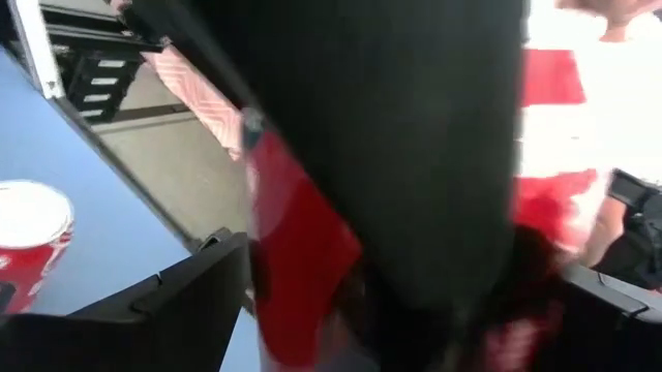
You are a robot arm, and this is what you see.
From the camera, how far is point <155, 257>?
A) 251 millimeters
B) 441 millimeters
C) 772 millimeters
B) 441 millimeters
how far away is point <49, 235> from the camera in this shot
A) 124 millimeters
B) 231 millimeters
B) 231 millimeters
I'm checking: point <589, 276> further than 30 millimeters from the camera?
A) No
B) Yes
B) Yes
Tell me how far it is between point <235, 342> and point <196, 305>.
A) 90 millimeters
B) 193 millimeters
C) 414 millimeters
C) 414 millimeters
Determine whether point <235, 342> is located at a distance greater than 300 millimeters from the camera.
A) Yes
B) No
A) Yes
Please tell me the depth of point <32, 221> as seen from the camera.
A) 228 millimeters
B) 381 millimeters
A) 228 millimeters
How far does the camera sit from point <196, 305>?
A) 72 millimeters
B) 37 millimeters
A) 72 millimeters
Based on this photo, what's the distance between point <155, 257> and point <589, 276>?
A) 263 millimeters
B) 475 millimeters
B) 475 millimeters
